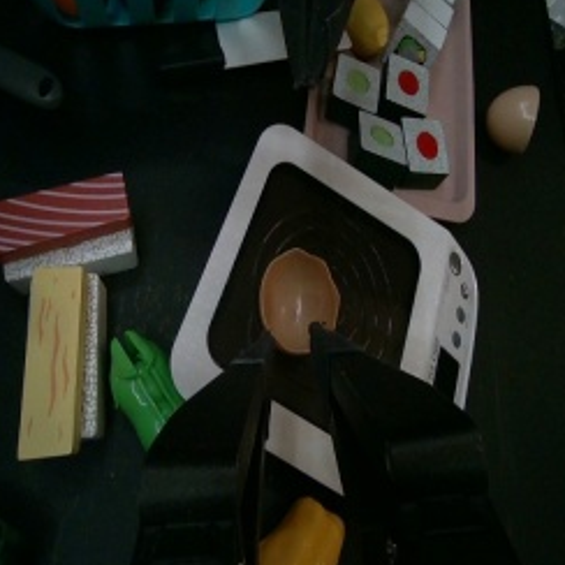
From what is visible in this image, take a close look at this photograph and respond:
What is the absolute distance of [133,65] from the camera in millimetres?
263

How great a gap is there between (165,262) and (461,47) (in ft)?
0.987

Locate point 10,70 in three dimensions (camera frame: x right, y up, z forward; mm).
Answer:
(-161, 94, 215)

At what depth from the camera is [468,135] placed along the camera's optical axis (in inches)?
11.88

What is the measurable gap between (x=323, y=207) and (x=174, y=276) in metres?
0.100

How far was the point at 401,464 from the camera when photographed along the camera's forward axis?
7.1 centimetres

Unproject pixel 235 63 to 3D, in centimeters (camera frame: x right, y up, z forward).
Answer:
(-3.5, 12.2, 26.9)

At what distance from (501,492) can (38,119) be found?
0.364 meters

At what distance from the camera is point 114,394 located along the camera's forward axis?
0.625ft

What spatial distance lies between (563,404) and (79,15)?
1.327 feet

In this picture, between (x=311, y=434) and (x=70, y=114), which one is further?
(x=70, y=114)

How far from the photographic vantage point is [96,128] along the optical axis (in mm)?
247

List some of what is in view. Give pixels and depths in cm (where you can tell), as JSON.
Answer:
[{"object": "white flat stove", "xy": [230, 279], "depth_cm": 20.4}, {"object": "tan dome-shaped eggshell", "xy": [297, 297]}]

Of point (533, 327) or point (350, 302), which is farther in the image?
point (533, 327)

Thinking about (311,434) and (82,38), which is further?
(82,38)

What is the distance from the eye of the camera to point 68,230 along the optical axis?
19.7cm

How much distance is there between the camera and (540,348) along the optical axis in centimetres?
27.4

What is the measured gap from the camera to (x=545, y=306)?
0.284 metres
